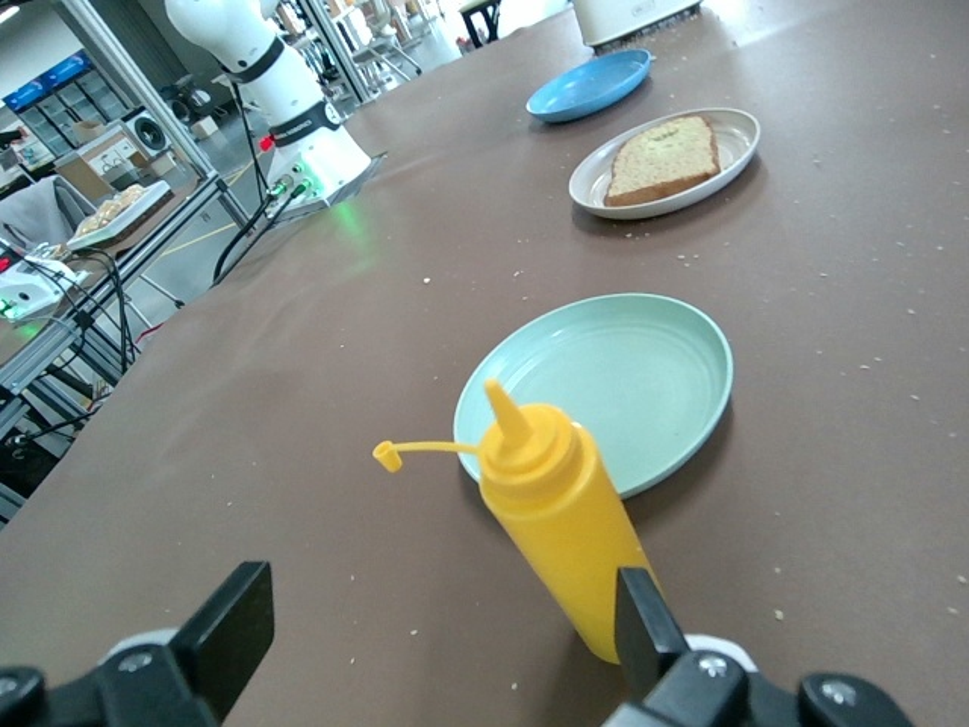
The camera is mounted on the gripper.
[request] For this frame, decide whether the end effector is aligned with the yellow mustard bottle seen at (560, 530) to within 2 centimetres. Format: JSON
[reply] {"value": false}
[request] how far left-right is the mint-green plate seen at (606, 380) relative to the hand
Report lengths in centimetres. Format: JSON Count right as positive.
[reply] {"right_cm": 10.0}
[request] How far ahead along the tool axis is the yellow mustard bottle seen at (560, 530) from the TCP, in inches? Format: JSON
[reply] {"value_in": 1.9}
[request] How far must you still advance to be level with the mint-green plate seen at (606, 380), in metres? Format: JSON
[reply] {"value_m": 0.272}
